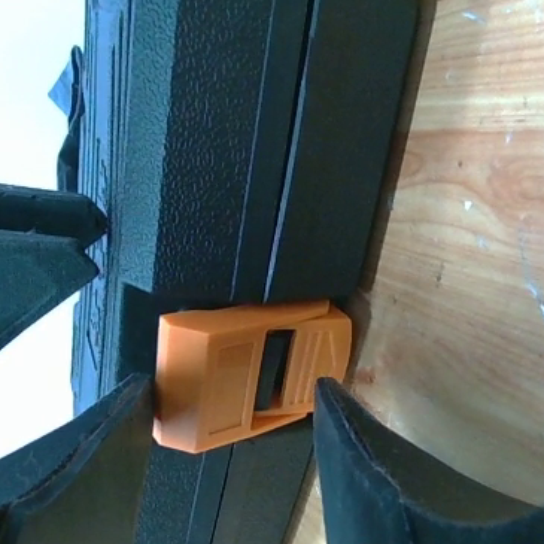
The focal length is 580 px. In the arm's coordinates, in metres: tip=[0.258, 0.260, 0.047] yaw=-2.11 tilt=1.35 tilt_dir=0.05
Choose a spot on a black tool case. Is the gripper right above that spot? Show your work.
Black tool case: at (234, 103)
Where the gripper would land: (233, 391)
Offset right in the picture ≈ 0.026 m
Offset up in the picture ≈ 0.064 m
Picture right, in the arm's axes = (cos(yaw), sin(yaw)) = (cos(-2.11), sin(-2.11)) = (-0.513, -0.858)
Picture up, in the arm's axes = (-sin(yaw), cos(yaw)) = (0.858, -0.513)
Move = offset right * picture right + offset up * picture up = 0.026 * (-0.513, -0.858) + 0.064 * (0.858, -0.513) = (0.042, -0.055) m
Target = tip + move = (0.258, 0.260) + (0.042, -0.055) = (0.300, 0.205) m
Distance to move = sqrt(0.042^2 + (-0.055)^2) = 0.069 m
Lined up (within 0.02 m)? 0.069 >= 0.02, so no
